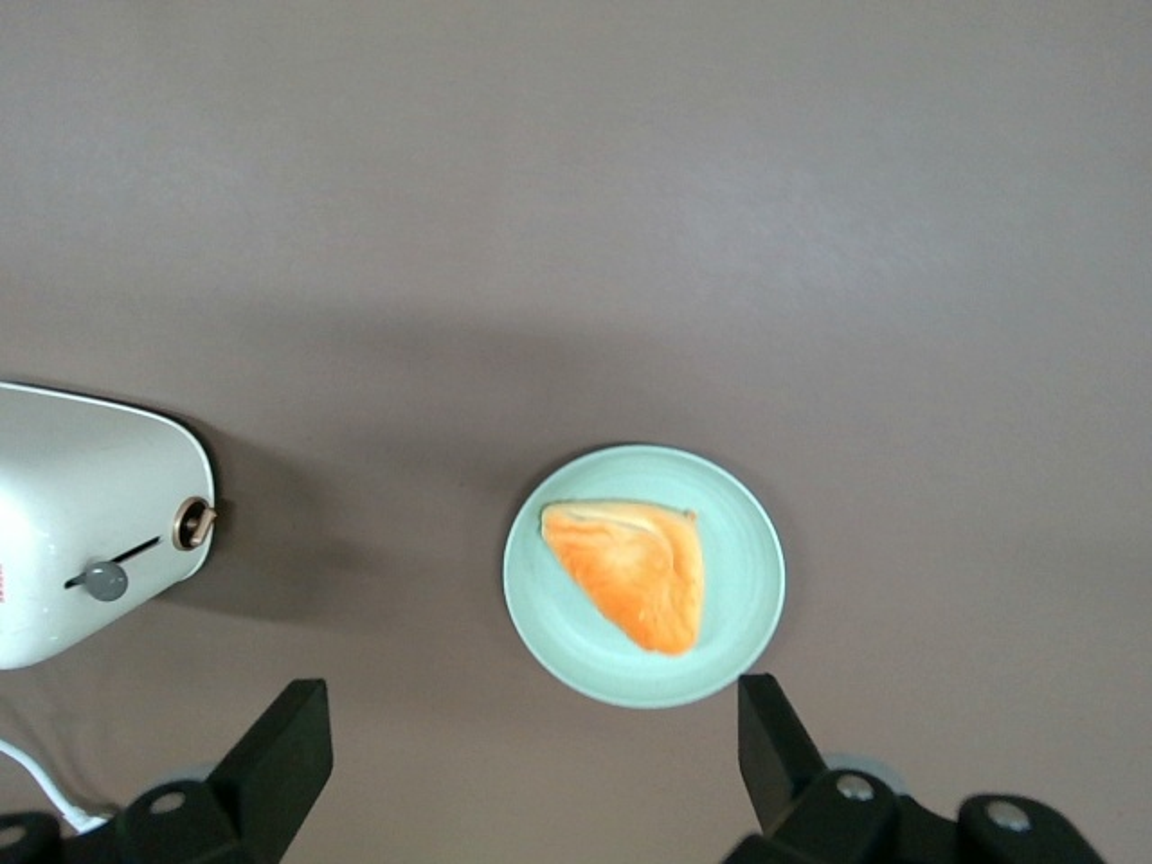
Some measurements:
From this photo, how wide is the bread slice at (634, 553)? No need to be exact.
9 cm
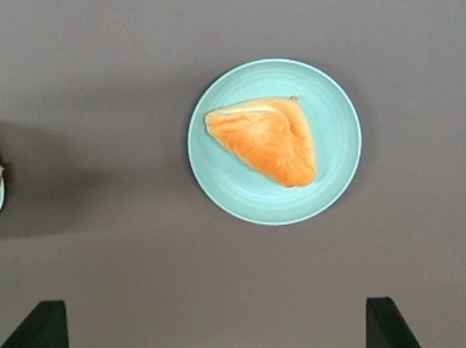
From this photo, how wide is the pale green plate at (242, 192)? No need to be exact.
20 cm
